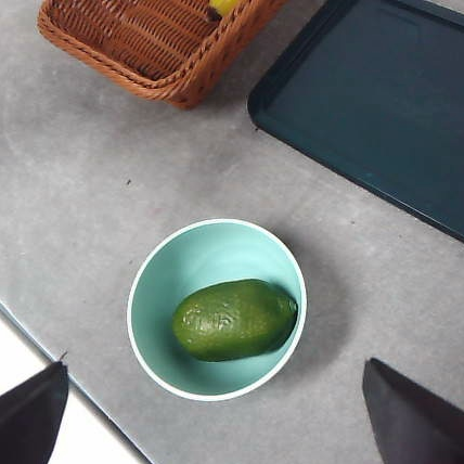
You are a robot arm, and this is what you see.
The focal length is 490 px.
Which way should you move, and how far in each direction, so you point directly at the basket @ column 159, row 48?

53mm left, 90mm up.

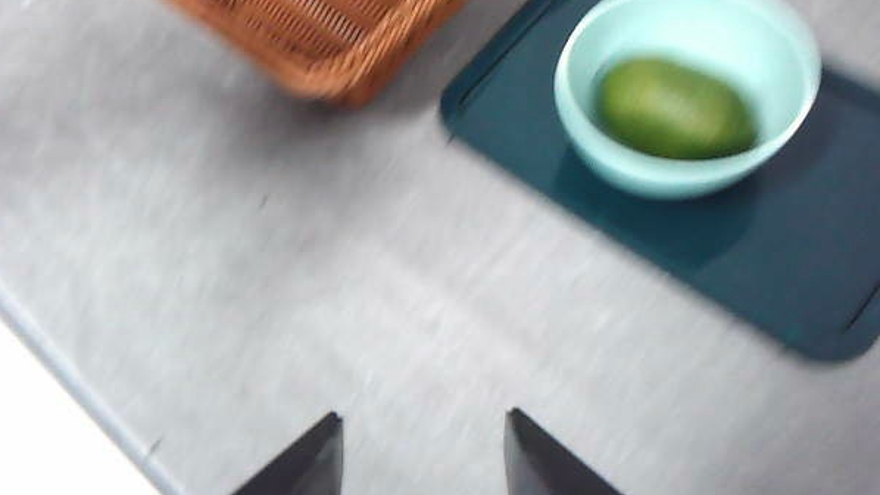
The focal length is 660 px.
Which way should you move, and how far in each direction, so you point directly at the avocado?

118mm right, 30mm up.

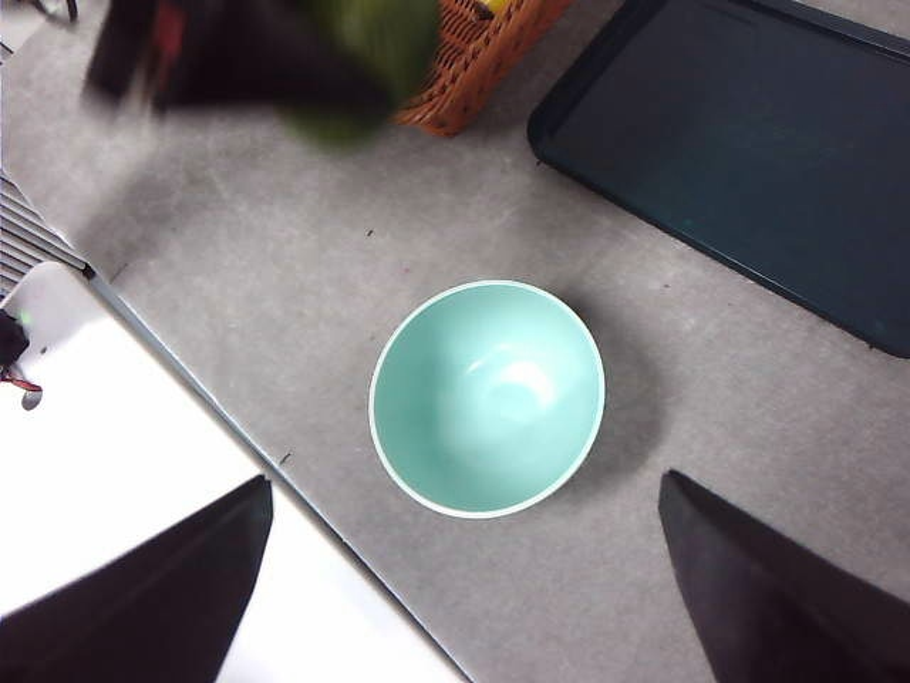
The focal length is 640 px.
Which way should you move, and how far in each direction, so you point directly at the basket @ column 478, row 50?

7mm right, 94mm up.

